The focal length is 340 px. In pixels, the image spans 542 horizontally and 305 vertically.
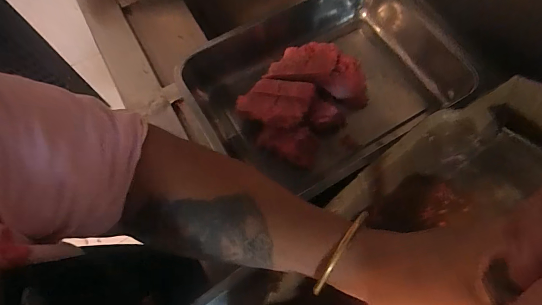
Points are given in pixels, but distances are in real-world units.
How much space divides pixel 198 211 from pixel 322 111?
387mm

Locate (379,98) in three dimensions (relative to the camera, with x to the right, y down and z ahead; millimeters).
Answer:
(213, -105, 647)

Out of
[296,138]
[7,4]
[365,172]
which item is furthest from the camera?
[7,4]

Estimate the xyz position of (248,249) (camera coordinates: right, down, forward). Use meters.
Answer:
(-0.016, 0.070, 0.243)

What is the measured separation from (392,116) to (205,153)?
0.448 meters

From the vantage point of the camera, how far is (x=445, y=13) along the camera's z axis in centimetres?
92.7

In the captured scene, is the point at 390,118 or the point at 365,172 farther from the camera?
the point at 390,118

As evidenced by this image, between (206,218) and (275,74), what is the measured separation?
40.3 centimetres

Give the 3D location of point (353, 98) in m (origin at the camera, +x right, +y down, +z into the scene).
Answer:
(0.158, -0.102, 0.635)

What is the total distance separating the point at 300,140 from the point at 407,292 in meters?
0.420

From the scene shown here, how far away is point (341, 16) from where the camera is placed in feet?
2.279

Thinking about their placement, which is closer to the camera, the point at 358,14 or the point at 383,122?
the point at 383,122

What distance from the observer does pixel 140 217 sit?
268mm

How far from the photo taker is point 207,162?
0.938ft

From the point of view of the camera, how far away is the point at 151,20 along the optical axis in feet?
2.542

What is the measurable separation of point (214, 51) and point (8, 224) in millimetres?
483

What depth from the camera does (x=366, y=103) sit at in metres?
0.644

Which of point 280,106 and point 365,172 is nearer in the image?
point 365,172

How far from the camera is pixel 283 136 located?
1.915ft

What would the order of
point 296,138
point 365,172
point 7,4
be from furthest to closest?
point 7,4 → point 296,138 → point 365,172

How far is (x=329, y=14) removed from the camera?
2.263ft

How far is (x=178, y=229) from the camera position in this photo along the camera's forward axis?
25.8 cm

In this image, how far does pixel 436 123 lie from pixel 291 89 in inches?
9.39
